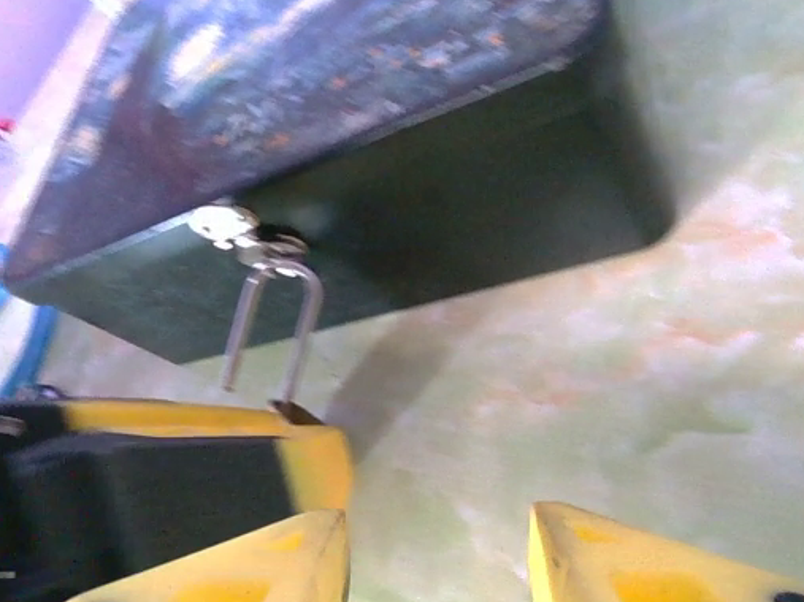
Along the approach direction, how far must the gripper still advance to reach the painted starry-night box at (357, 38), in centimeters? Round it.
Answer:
13 centimeters
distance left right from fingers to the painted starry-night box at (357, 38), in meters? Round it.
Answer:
0.02 meters left
